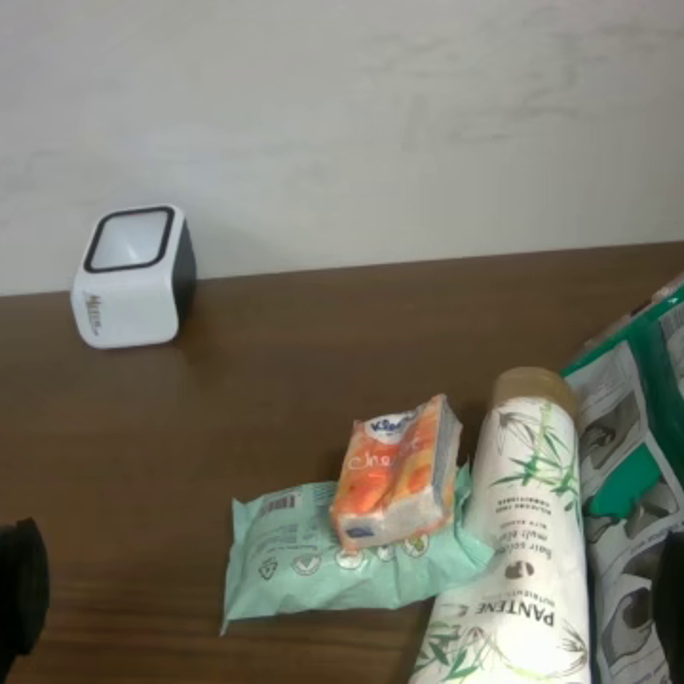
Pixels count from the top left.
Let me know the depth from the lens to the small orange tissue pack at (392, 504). The camera is separated from the small orange tissue pack at (392, 504) by 9.8 inches.
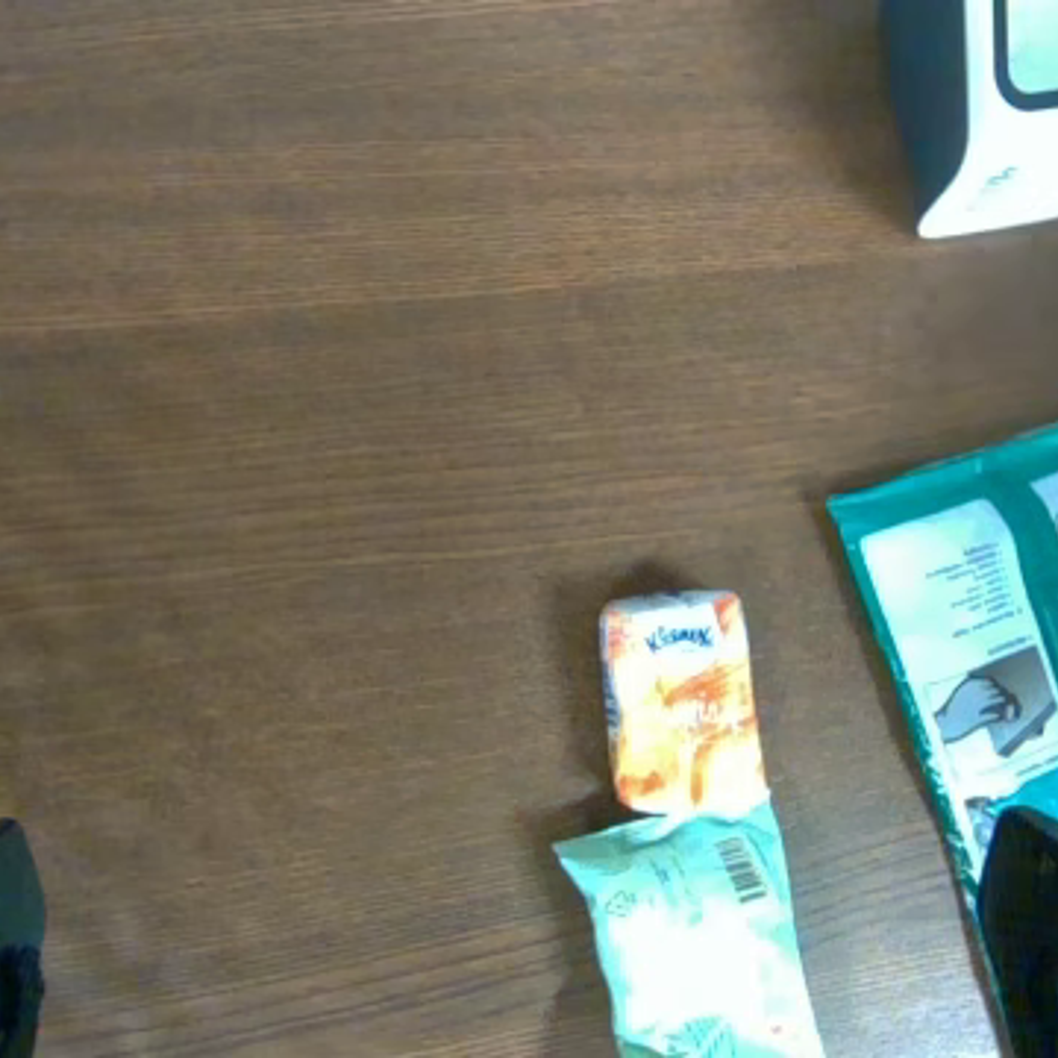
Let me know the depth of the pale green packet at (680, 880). The camera is separated from the pale green packet at (680, 880) by 13.2 inches.
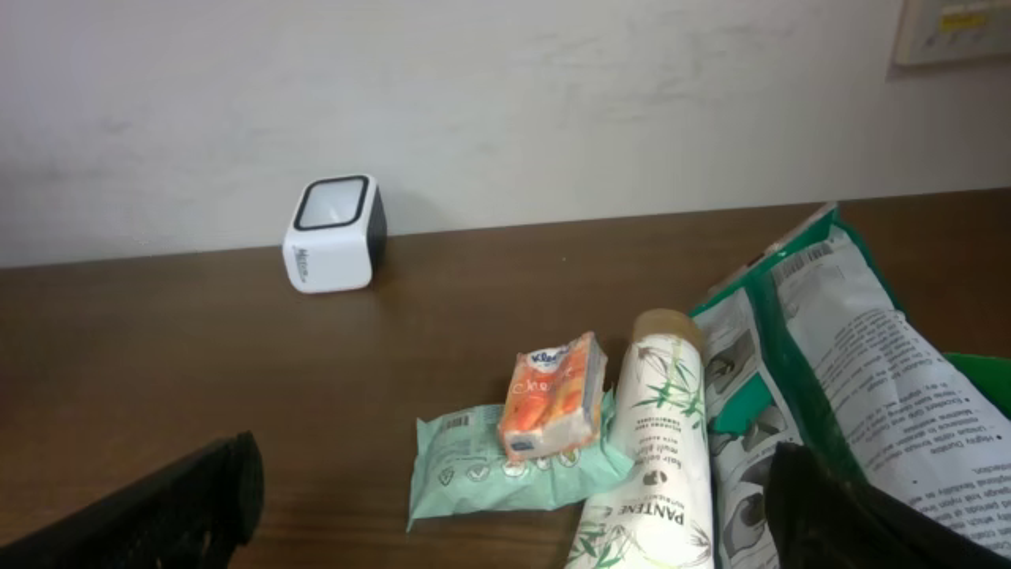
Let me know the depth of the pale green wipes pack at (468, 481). The camera is separated from the pale green wipes pack at (468, 481) by 10.4 inches.
